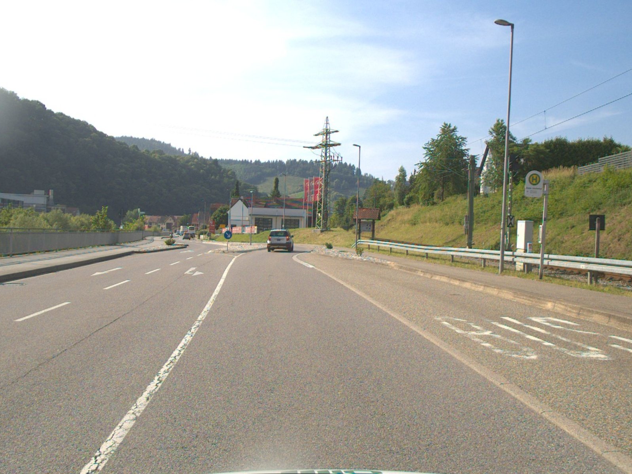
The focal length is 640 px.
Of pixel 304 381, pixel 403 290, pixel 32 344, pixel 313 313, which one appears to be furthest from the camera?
pixel 403 290

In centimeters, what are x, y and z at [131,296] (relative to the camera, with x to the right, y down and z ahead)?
(-414, 127, 1422)

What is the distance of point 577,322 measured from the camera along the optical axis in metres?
10.9

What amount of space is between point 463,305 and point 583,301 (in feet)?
7.39

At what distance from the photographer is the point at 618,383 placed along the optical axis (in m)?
6.62

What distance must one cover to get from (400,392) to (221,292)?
9.82 m

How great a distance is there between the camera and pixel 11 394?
590 cm

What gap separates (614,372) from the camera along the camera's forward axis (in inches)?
282

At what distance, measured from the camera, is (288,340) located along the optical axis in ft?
29.5

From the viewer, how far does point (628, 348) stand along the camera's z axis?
8.58m

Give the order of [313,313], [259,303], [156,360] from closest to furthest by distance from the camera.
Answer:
[156,360]
[313,313]
[259,303]

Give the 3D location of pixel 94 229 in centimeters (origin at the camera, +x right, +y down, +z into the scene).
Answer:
(-1551, -48, 4426)

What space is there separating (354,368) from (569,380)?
2.25 meters

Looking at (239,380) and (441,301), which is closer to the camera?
(239,380)

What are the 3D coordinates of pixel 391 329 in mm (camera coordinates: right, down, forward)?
(1186, 1384, 10044)

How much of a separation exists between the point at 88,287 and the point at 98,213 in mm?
38537

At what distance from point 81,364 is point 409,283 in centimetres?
1224

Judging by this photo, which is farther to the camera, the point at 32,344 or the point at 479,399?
the point at 32,344

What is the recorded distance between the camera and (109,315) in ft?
36.3

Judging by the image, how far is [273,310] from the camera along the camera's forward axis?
12.1m

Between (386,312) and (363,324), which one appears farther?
(386,312)

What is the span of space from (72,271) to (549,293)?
1585 cm

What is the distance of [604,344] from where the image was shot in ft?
29.0
